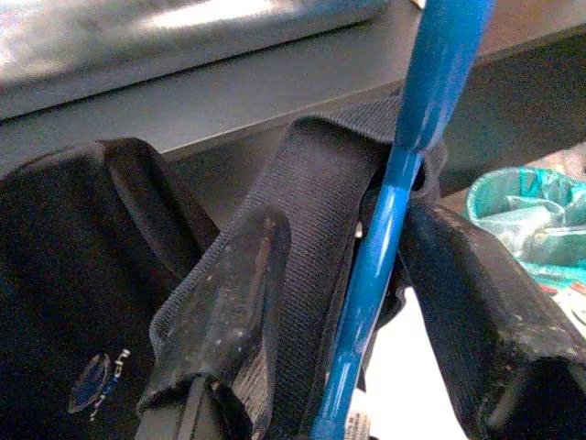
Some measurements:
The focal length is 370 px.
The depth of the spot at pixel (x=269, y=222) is 3.5 inches.
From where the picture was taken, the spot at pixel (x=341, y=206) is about 4.8 inches away.
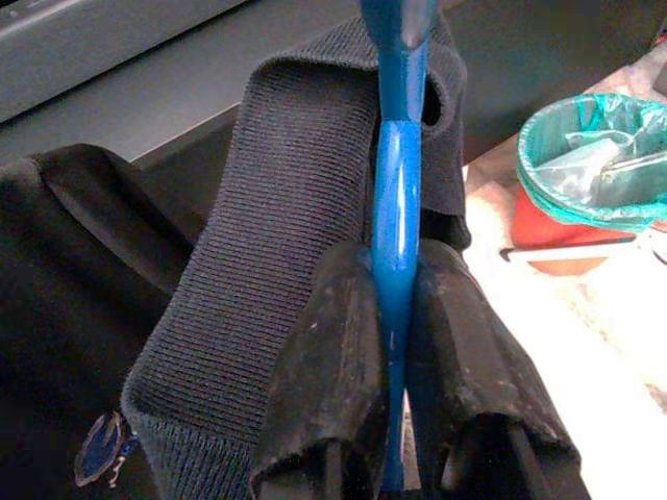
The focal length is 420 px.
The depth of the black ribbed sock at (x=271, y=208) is 4.5 inches.
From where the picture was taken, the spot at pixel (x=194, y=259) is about 4.4 inches away.
